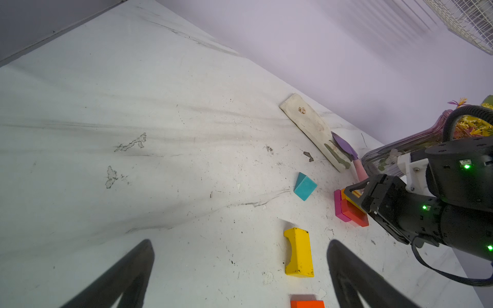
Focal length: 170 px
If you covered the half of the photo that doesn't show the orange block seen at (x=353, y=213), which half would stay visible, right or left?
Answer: right
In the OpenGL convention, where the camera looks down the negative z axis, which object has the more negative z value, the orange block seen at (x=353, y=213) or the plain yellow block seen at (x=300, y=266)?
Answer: the orange block
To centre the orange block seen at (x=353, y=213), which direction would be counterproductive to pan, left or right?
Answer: left
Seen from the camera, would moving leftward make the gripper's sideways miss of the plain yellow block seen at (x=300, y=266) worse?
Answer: yes
